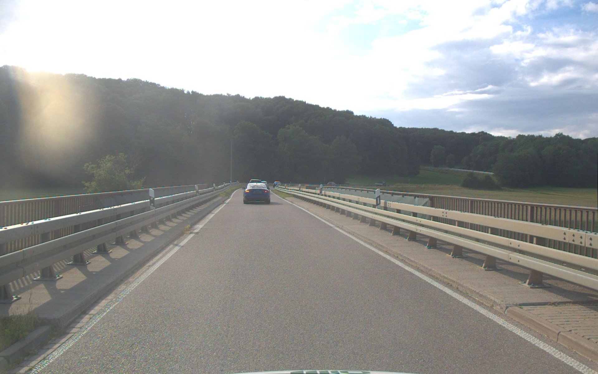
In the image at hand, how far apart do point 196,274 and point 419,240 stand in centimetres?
544

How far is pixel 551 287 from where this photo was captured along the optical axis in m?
6.29

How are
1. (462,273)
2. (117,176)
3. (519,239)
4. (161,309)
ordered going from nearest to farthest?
(161,309) → (519,239) → (462,273) → (117,176)

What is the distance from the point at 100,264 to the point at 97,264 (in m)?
0.07

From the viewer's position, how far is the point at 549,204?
27.1ft

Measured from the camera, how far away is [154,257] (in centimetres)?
954

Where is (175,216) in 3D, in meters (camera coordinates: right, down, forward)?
(-4.61, 1.11, 18.11)

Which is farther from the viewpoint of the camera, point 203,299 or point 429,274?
point 429,274

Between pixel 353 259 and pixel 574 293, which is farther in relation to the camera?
pixel 353 259

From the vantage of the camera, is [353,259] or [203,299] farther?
[353,259]

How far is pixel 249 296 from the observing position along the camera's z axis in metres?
6.41

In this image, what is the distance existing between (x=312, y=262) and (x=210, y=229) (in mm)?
6485

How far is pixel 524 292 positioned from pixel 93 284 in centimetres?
545

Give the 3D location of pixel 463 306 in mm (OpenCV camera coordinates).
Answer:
(1890, 1378, 5936)

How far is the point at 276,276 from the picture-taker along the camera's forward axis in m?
7.72

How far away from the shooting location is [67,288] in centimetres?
636

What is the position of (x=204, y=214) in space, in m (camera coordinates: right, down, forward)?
(-4.15, 1.21, 20.87)

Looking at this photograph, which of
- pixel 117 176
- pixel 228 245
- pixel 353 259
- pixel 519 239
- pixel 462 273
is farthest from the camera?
pixel 117 176

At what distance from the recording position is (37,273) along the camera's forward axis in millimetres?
7027

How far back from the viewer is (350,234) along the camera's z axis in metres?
13.6

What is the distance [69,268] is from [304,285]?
3.59 m

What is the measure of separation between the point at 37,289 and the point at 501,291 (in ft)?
18.7

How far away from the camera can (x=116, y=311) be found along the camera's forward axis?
5.78 meters
